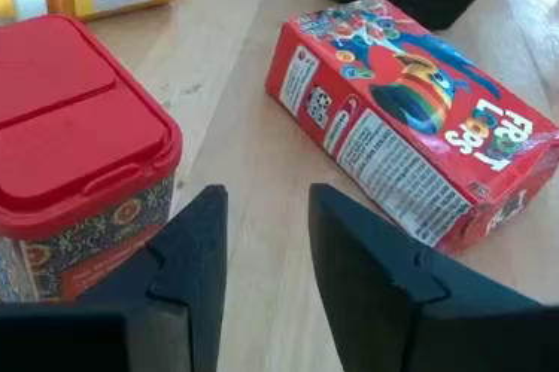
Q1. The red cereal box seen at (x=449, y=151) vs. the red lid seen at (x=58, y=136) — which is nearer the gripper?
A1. red lid

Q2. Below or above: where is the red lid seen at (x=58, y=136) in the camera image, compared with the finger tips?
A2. above

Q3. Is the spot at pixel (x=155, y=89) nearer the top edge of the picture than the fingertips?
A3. yes

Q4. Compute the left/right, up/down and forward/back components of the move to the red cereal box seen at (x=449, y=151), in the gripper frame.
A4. 7.8 cm right / 2.0 cm down / 7.4 cm forward

